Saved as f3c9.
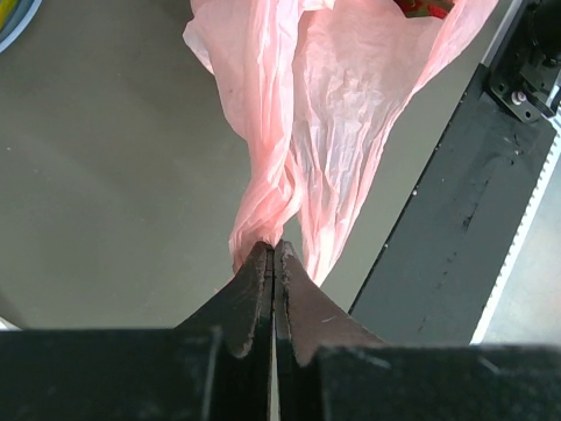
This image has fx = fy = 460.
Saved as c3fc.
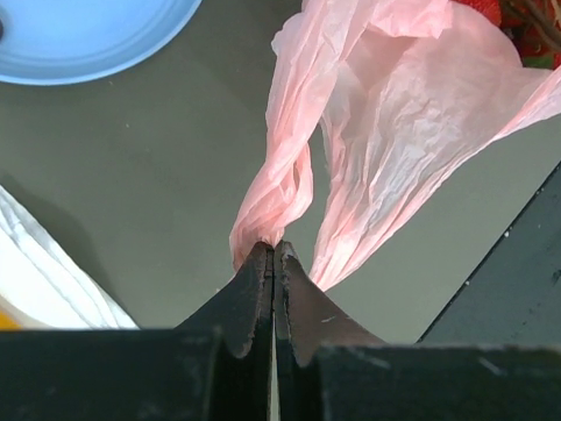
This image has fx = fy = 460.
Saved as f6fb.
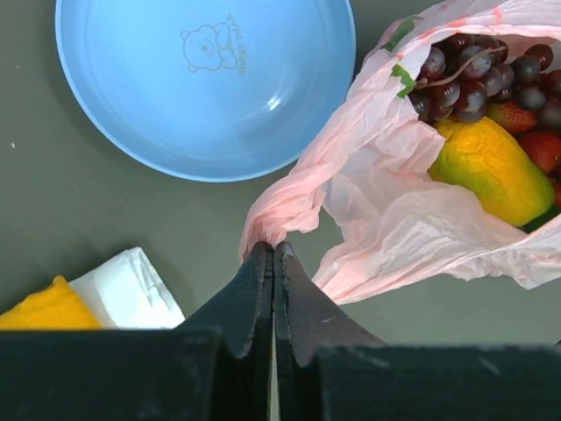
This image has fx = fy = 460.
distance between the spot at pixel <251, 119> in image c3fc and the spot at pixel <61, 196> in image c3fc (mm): 129
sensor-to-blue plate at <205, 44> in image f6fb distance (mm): 319
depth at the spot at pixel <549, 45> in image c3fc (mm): 283
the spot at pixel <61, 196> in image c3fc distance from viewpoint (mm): 268
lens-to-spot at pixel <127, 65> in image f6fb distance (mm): 304
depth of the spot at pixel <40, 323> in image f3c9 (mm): 266
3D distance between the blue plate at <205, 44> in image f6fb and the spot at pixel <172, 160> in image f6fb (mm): 89
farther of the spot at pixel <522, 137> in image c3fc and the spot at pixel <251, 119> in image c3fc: spot at pixel <522, 137> in image c3fc
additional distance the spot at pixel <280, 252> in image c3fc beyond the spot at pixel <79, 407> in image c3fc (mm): 106
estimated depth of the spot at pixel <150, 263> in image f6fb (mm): 310
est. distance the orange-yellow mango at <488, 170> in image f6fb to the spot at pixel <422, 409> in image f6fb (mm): 307
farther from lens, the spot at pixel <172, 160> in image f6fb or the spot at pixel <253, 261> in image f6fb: spot at pixel <172, 160> in image f6fb
